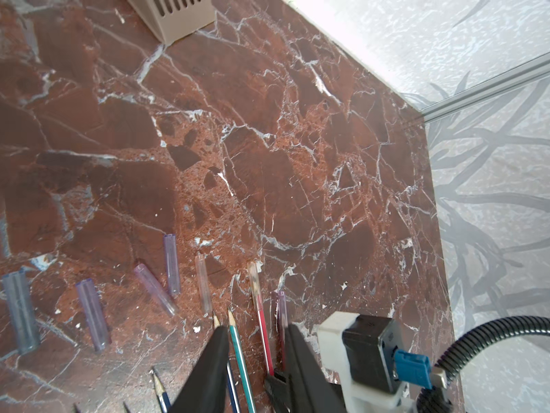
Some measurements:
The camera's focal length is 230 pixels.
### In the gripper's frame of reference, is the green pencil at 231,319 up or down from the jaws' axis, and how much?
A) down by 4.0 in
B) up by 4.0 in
A) down by 4.0 in

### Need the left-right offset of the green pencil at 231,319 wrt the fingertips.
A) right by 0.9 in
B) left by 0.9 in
B) left by 0.9 in

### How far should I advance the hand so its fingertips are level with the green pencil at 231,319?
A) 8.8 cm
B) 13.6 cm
A) 8.8 cm

